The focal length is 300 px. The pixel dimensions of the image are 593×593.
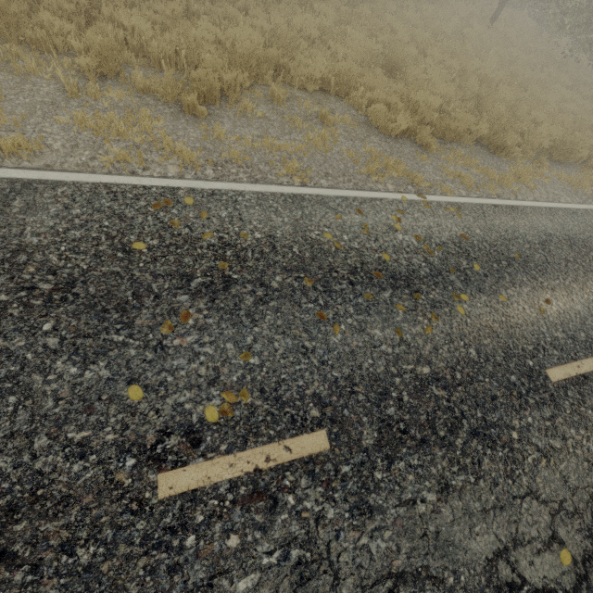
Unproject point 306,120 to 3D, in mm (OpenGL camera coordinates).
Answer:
(207, 3740, -6316)

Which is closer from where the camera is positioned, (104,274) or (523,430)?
(104,274)

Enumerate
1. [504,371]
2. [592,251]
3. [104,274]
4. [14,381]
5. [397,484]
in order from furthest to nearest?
[592,251], [504,371], [104,274], [397,484], [14,381]

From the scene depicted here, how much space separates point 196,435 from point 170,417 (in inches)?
11.1

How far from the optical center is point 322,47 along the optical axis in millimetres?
8367

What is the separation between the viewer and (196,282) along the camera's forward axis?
338cm

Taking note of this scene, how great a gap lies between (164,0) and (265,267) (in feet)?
25.2

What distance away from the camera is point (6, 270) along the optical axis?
287cm

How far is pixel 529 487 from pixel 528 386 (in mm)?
1260

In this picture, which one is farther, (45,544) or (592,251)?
(592,251)

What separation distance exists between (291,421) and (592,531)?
353cm

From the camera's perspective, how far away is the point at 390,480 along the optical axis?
9.39 feet

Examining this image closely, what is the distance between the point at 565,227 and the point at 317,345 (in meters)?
7.17

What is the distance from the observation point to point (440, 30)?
11844mm

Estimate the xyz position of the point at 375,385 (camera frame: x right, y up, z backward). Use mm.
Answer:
(888, -1002, -3322)

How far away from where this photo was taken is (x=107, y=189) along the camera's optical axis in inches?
148

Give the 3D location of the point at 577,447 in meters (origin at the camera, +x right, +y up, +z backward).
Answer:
(3.50, -1.89, -3.69)

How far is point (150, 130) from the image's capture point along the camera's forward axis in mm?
4746

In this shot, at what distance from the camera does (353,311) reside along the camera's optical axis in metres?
3.77

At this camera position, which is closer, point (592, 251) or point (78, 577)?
point (78, 577)

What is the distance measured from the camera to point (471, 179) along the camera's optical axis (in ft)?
22.1

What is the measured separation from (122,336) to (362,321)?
266cm

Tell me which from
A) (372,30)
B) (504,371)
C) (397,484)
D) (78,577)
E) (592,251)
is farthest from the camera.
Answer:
(372,30)
